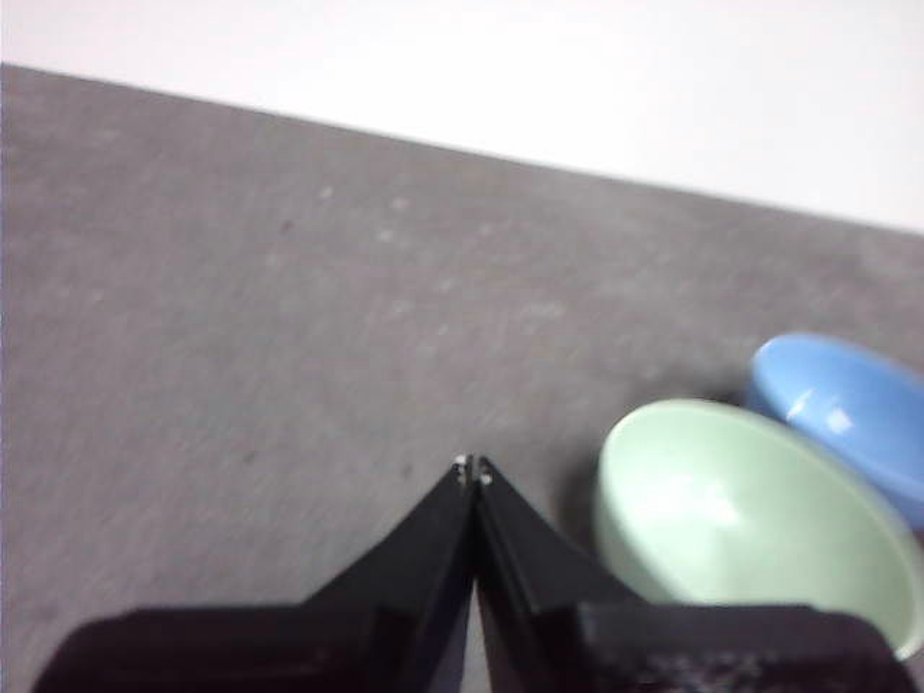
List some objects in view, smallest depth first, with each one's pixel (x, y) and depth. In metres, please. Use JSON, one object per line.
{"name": "light green bowl", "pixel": [698, 501], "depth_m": 0.338}
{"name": "blue bowl", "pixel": [859, 404], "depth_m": 0.440}

